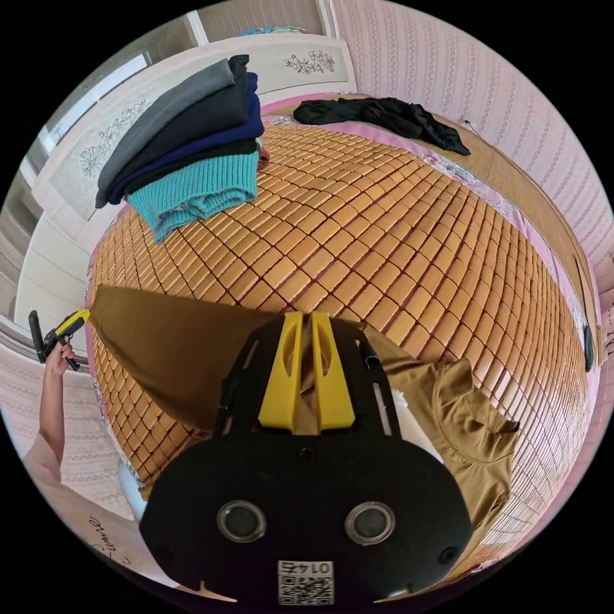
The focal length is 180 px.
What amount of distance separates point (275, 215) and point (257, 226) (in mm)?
31

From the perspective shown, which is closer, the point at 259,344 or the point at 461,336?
the point at 259,344

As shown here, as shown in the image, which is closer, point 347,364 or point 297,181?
point 347,364

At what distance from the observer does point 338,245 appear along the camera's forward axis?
0.221m

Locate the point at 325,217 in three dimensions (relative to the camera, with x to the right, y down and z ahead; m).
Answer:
(0.024, -0.134, 0.233)

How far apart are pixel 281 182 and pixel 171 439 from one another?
45.0 cm

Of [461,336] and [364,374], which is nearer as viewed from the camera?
[364,374]

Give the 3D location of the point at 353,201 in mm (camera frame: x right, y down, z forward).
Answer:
(68, -169, 239)

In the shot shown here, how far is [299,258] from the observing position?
219 millimetres

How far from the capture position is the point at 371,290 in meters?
0.201

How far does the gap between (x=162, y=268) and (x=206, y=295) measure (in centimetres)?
13.7

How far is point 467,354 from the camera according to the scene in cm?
16.3

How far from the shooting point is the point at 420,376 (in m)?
0.153

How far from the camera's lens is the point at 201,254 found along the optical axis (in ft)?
0.808

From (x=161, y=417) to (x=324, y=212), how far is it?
377mm

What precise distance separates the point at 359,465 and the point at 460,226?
1.141 feet

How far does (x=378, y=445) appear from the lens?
0.044 m

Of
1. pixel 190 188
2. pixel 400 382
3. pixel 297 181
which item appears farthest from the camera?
pixel 297 181

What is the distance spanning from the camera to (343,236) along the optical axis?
0.734 ft

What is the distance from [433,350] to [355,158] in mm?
378

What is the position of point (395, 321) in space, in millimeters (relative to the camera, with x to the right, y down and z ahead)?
(97, 10, 187)

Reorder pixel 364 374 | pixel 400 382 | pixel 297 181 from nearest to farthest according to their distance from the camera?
1. pixel 364 374
2. pixel 400 382
3. pixel 297 181

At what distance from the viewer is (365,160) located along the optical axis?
0.276 m
